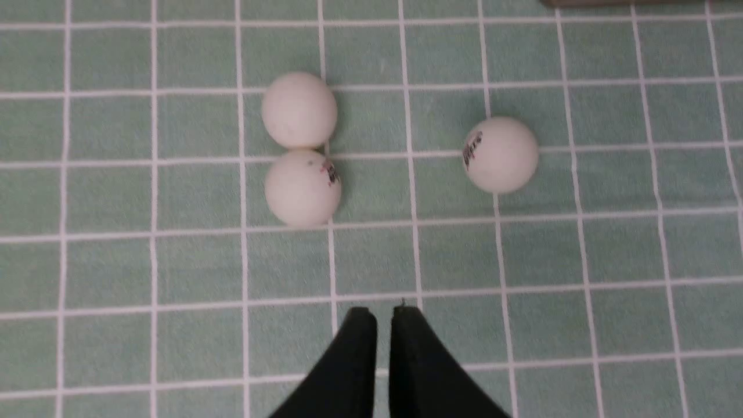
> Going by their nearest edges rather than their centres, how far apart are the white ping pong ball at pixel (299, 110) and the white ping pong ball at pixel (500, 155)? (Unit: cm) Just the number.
7
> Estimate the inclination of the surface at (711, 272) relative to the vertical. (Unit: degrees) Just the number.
90
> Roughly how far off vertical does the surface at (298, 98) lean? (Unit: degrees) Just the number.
86
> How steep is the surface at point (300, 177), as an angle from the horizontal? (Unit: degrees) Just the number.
7
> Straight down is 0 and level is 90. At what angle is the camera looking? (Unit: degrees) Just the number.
10
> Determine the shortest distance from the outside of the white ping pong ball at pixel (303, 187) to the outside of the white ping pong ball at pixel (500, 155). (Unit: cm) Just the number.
7
